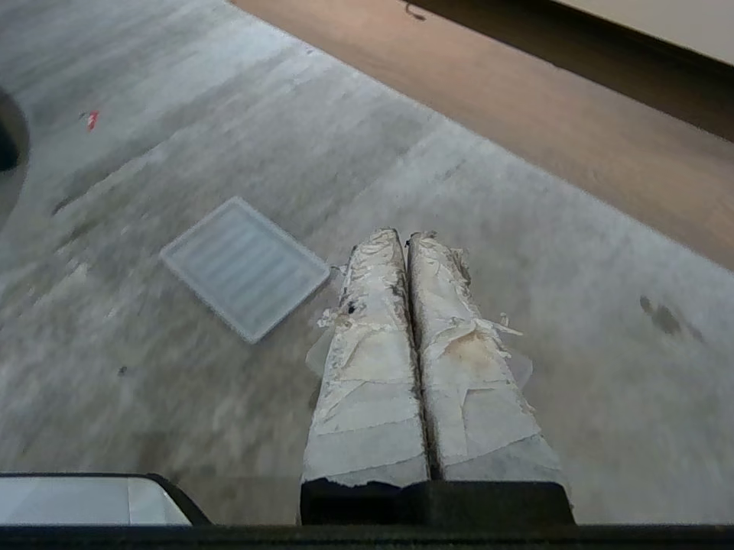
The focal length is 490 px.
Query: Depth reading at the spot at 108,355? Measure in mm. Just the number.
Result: 772
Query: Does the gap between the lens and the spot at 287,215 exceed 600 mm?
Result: Yes
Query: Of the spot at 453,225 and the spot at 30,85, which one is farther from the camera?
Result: spot at 30,85
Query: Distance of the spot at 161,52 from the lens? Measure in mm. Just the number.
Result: 1241
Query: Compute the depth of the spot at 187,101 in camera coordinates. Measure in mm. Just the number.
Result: 1121
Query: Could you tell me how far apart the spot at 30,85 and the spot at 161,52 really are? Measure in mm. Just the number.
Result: 327
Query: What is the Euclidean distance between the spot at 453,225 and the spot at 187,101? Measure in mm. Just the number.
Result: 689
